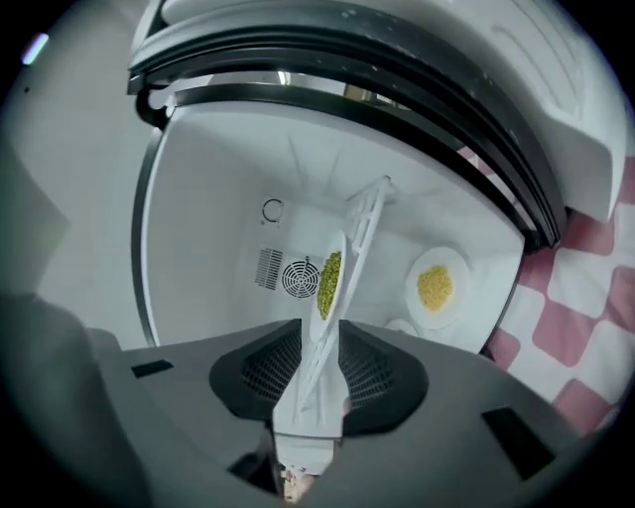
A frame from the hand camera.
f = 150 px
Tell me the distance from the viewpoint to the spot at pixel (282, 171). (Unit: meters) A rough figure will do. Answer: 0.18m
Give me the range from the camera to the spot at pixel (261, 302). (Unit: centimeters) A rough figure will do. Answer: 32cm
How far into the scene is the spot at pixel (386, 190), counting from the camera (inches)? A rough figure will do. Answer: 5in
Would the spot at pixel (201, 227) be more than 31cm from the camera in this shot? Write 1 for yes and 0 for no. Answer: 0
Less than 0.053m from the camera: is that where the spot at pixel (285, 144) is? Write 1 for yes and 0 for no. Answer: 0
